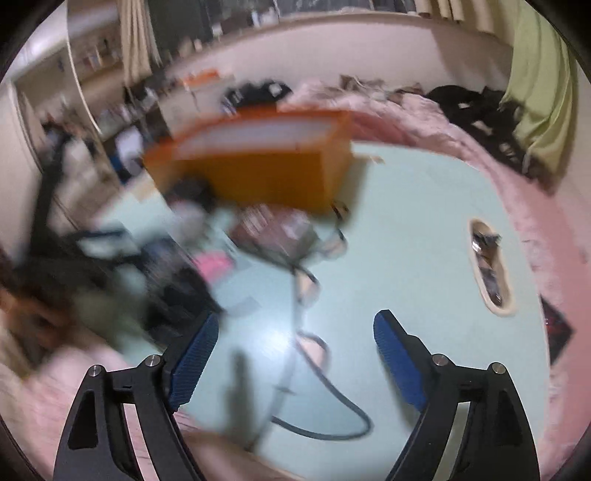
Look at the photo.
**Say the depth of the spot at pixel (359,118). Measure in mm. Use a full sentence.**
The range from the camera to the spot at pixel (359,118) is 353 mm.

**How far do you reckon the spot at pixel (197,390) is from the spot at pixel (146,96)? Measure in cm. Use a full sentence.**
From the spot at pixel (197,390) to the spot at pixel (146,96) it is 210.1 cm.

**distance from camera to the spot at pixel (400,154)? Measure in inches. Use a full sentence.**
The distance between the lens and the spot at pixel (400,154) is 10.4 in.

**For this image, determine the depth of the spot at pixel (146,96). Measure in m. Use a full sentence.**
From the lens, the spot at pixel (146,96) is about 1.228 m away.

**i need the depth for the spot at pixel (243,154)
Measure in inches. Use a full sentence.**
From the viewpoint of this photo, the spot at pixel (243,154) is 6.8 in away.

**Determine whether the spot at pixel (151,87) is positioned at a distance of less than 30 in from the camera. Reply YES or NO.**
NO

